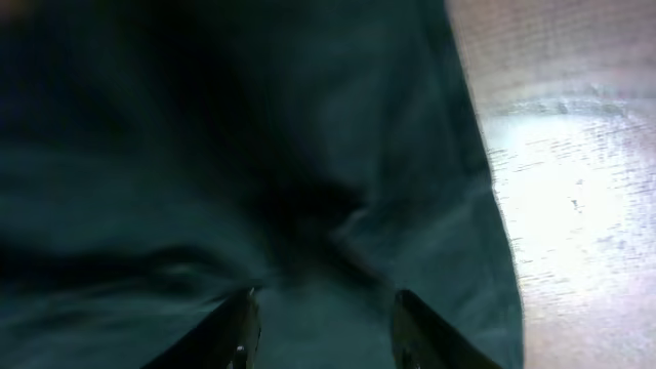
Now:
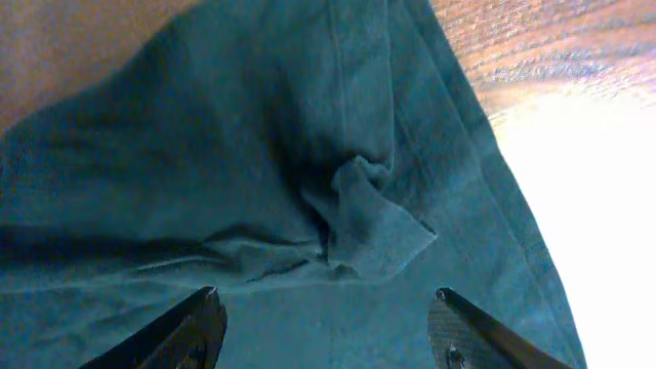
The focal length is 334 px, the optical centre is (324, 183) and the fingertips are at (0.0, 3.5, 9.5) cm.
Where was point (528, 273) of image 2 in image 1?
[493, 299]
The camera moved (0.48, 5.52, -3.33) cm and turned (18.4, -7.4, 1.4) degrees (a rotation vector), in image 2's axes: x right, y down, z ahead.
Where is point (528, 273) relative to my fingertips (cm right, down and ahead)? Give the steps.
In image 1: (493, 299)
Lens distortion: small
With the camera's turn undone = (493, 299) rotated by (-18.4, 7.4, -1.4) degrees = (599, 452)
Parallax in y = 452 − 273 = 179 px
Pixels from centre = 452 − 183 = 269 px
Depth = (focal length × move down − pixels from centre × move ahead) ÷ parallax = (334 × 5.52 − 269 × (-3.33)) ÷ 179 = (1843.68 − (-895.77)) ÷ 179 = 2739.45 ÷ 179 = 15.3 cm
Right of the camera = (x − centre x) × depth ÷ focal length = (528 − 324) × 15.3 ÷ 334 = 9.3 cm
Down from the camera = (y − centre y) × depth ÷ focal length = (273 − 183) × 15.3 ÷ 334 = 4.1 cm
Offset = (right, down, depth) − fingertips = (9.3, 4.1, 15.3) − (0.0, 3.5, 9.5) = (9.3, 0.6, 5.8) cm
Between the fingers? no
